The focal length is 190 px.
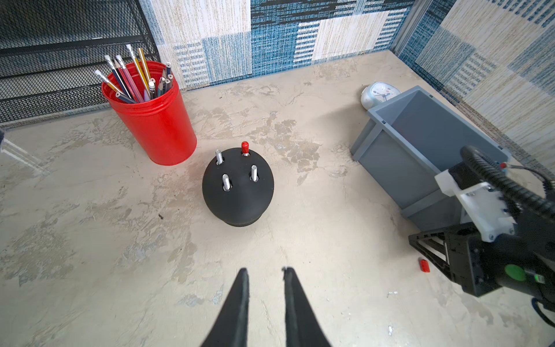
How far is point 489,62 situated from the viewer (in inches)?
20.37

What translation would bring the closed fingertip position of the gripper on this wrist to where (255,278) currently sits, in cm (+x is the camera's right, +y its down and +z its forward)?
(-2.1, 11.4, 21.5)

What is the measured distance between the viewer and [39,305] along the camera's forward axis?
275mm

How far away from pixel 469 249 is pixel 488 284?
42 mm

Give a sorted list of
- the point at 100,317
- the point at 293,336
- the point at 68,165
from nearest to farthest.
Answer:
the point at 293,336 → the point at 100,317 → the point at 68,165

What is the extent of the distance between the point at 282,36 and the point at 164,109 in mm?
411

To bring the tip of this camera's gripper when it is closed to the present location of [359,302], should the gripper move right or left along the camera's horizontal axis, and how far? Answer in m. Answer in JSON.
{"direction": "right", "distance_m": 0.142}

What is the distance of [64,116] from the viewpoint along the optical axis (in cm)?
45.8

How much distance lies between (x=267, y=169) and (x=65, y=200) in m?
0.38

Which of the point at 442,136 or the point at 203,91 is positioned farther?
the point at 203,91

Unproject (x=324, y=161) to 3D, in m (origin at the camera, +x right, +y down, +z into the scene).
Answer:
(0.126, -0.014, 0.435)

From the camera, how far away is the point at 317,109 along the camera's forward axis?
20.54 inches

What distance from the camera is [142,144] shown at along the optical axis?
35.9 cm

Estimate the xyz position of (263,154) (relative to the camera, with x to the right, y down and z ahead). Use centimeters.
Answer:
(-1.2, -2.9, 43.3)

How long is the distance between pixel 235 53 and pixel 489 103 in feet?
2.34

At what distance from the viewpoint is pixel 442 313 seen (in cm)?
30.1

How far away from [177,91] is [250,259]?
28.9 centimetres

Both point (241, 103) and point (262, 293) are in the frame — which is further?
point (241, 103)

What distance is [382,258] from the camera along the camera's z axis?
1.107 ft

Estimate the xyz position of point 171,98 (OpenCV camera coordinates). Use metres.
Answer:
(-0.155, -0.105, 0.312)

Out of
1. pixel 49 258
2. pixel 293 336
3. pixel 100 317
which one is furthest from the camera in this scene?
pixel 49 258

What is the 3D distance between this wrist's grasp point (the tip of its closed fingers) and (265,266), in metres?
0.25

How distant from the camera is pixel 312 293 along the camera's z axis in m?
0.30

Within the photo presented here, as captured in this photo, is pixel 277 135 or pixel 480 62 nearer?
pixel 277 135

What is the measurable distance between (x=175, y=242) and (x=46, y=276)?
0.613ft

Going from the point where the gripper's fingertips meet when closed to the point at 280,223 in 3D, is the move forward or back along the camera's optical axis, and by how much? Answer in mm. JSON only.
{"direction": "forward", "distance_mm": 263}

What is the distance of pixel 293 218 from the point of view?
0.36m
